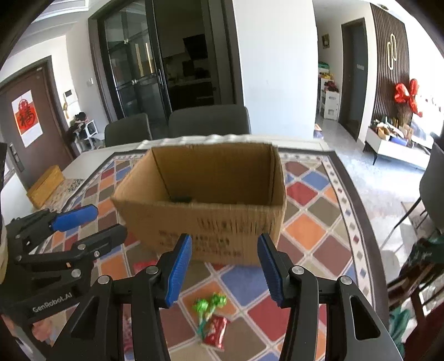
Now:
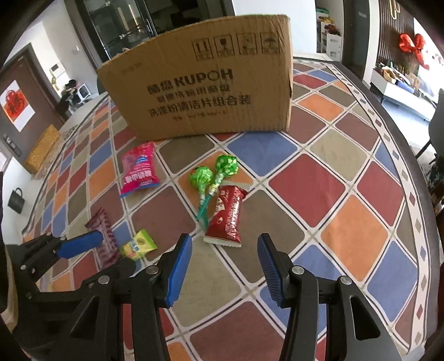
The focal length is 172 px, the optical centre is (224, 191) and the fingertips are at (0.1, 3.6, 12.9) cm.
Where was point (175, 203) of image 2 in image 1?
[179, 317]
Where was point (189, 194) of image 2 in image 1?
[191, 313]
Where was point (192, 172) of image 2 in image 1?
[194, 303]
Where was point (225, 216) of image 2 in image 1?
[215, 337]
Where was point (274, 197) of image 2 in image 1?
[249, 322]
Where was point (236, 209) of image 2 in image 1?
[222, 333]
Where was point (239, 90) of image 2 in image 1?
[233, 249]
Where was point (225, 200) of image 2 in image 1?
[216, 326]
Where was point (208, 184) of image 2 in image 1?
[205, 311]
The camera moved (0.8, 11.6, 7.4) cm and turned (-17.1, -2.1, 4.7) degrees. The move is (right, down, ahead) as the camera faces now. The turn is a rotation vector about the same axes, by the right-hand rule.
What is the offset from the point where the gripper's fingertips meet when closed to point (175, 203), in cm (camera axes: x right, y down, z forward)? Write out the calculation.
Match in image 1: (179, 317)
Lens distortion: too large to triangulate
Estimated depth: about 18.4 cm
Right of the camera: about -5.5 cm
Down from the camera: about 1.4 cm
Offset = (right, down, depth) - fingertips = (-5.5, 1.4, 18.4) - (0.1, 3.6, 12.9) = (-5.6, -2.2, 5.5) cm
Between the fingers? no
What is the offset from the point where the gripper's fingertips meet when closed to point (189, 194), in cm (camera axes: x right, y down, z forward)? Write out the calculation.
Match in image 1: (191, 313)
Lens distortion: too large to triangulate
Estimated depth: about 18.6 cm
Right of the camera = (x - centre x) * depth / focal length = (189 - 224) * 18.6 / 172 = -3.8 cm
Down from the camera = (y - centre y) * depth / focal length = (194 - 191) * 18.6 / 172 = 0.3 cm
Offset = (right, down, depth) - fingertips = (-3.8, 0.3, 18.6) - (0.1, 3.6, 12.9) = (-3.9, -3.3, 5.7) cm
Between the fingers? no
